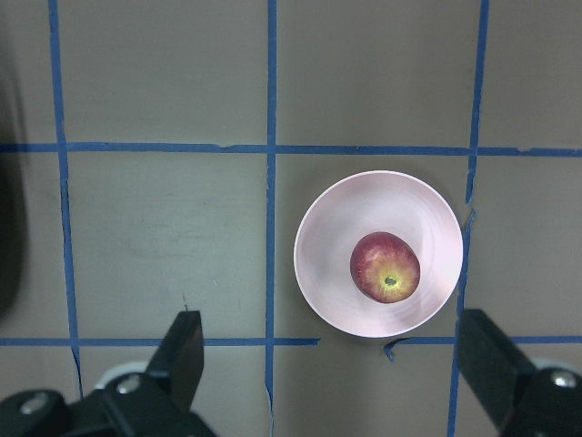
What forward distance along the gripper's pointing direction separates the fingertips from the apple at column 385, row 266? About 27.3 cm.
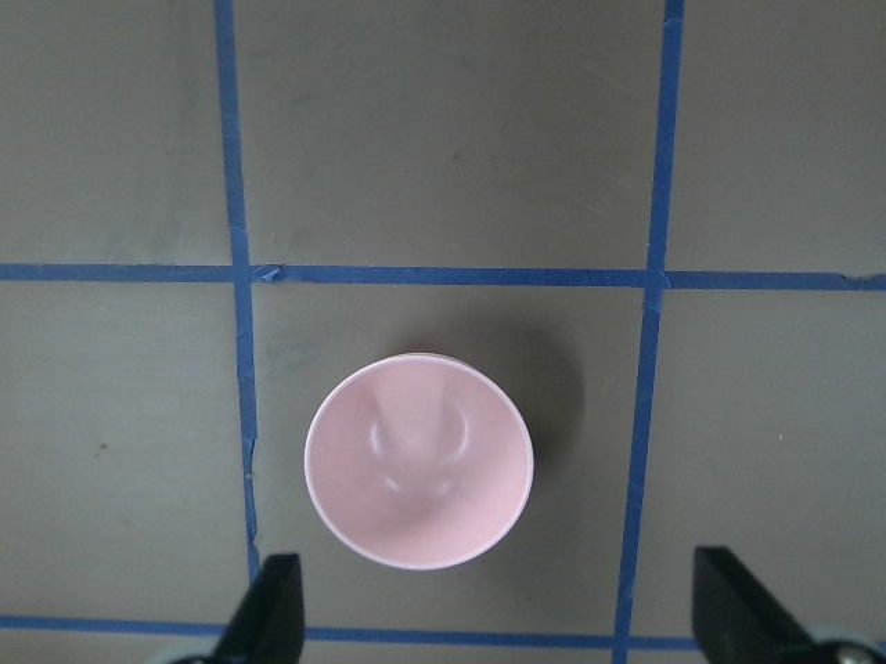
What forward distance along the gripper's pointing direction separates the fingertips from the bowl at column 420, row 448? About 22.0 cm.
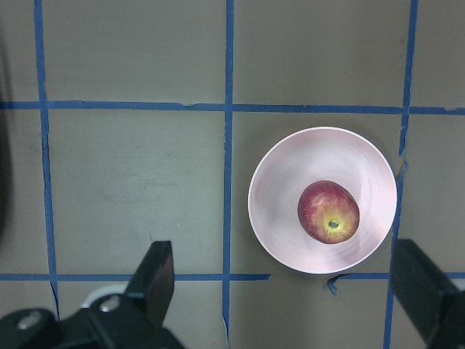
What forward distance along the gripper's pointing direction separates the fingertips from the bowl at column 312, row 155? About 33.0 cm.
